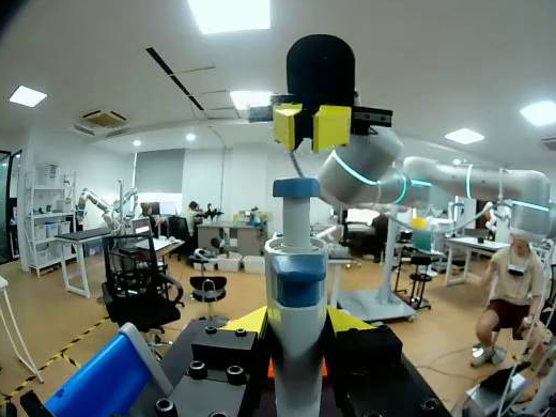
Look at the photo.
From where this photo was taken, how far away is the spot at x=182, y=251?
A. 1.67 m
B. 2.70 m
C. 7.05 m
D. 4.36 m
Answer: D
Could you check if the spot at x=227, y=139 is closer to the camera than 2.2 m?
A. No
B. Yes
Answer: A
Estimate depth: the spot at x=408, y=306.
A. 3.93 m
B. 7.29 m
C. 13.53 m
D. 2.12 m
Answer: D
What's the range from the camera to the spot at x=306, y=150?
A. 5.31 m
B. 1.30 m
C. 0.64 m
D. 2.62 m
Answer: A
